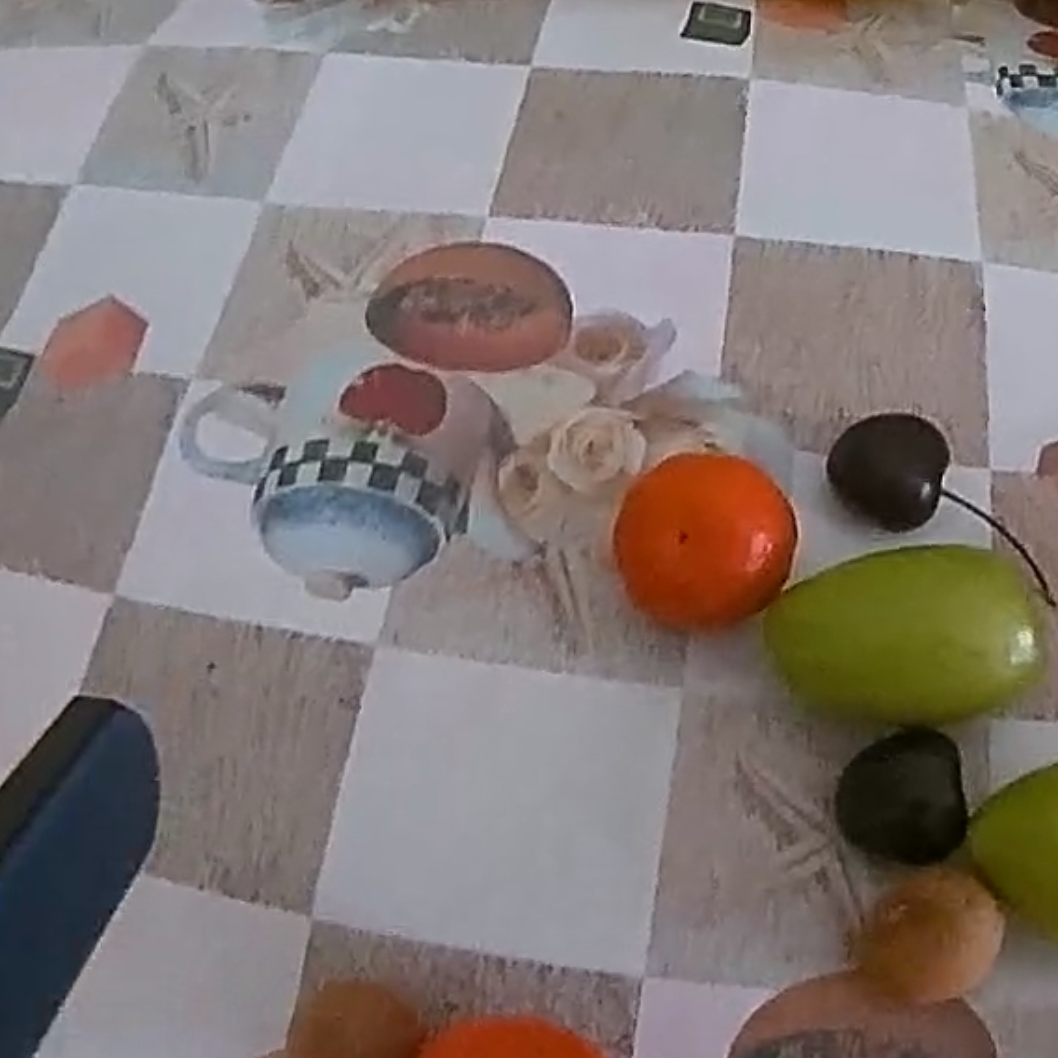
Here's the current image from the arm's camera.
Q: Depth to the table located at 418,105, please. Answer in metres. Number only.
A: 0.333
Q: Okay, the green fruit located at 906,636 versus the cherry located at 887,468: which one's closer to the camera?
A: green fruit
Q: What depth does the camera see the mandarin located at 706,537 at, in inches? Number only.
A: 8.8
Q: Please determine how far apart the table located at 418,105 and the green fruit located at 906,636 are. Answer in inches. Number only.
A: 8.4
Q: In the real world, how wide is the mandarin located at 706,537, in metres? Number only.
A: 0.038
